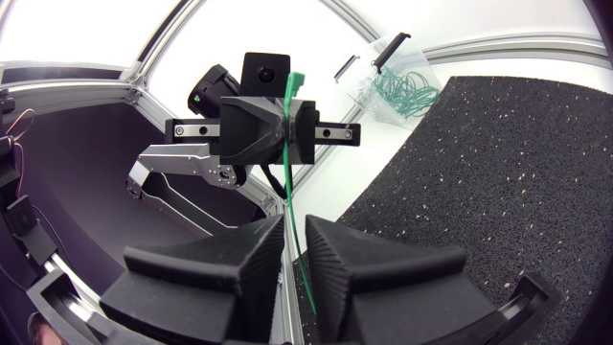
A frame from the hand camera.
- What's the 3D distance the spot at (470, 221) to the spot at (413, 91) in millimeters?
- 329 mm
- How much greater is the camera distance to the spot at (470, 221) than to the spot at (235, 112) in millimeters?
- 55 mm
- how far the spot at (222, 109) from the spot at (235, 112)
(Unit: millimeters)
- 10 mm
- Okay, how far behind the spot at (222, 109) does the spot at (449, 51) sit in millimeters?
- 271 mm
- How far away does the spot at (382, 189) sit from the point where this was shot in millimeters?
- 400 mm
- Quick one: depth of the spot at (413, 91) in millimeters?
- 426 mm
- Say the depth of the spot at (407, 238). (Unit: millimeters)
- 278 mm
